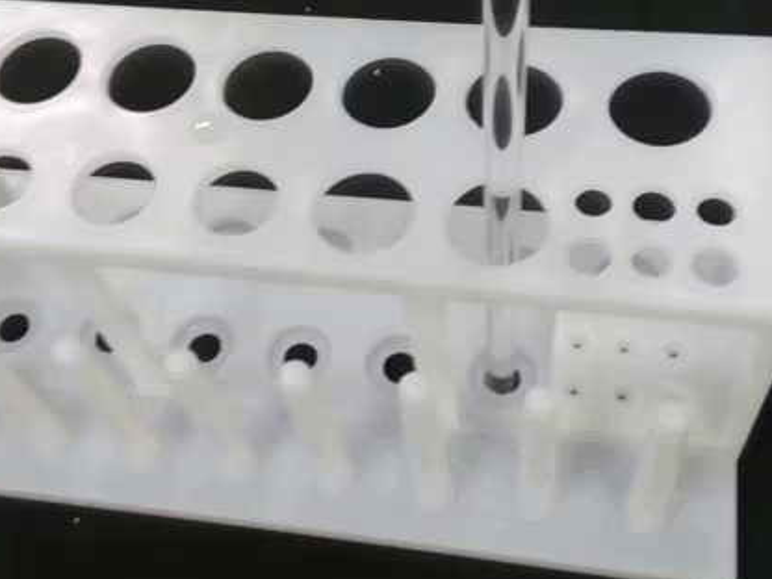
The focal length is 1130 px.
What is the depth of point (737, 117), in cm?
24.3
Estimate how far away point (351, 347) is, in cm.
31.9
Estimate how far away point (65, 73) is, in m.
0.38
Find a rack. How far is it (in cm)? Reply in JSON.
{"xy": [325, 151], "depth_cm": 25.1}
